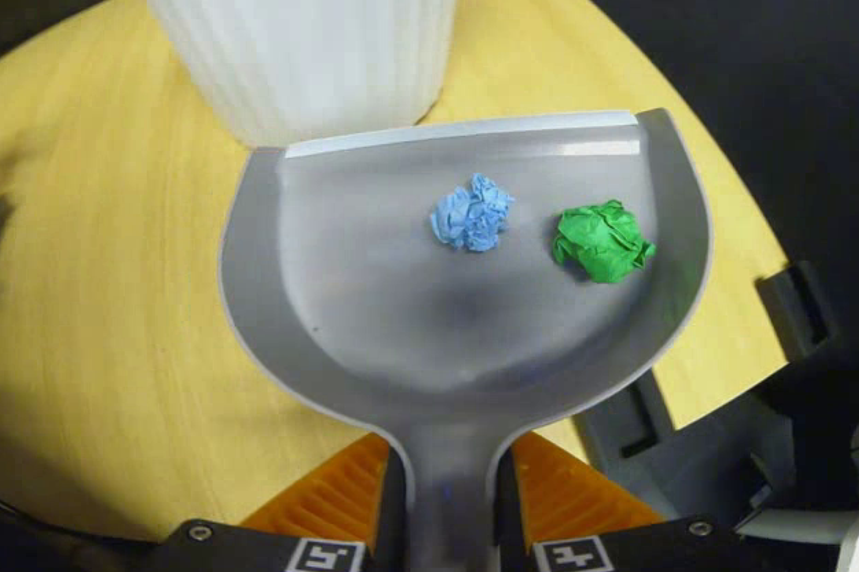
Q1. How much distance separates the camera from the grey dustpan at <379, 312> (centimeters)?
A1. 17.3 cm

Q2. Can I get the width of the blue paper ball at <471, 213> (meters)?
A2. 0.029 m

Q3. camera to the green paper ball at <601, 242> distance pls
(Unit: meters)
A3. 0.154 m

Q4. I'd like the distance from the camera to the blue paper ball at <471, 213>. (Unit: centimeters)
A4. 17.6 cm

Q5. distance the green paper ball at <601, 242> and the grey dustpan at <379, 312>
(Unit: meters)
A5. 0.092 m

